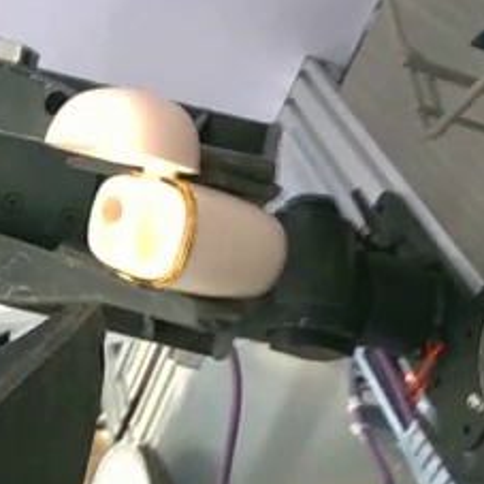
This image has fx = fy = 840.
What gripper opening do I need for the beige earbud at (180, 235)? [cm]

2.1

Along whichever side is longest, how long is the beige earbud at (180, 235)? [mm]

44

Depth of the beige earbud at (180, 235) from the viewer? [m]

0.165

